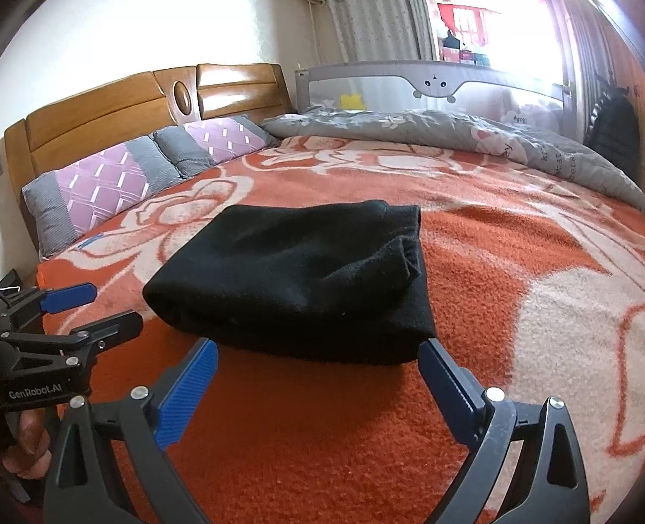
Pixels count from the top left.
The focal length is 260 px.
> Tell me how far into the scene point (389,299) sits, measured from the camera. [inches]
The camera is 6.1 inches from point (389,299).
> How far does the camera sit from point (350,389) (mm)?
The depth is 153 millimeters.
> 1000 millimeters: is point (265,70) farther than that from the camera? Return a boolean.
True
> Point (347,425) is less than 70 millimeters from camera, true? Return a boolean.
False
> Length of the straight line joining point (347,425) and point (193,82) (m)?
About 1.519 meters, straight-line.
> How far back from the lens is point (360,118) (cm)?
It's 99.9 centimeters away.
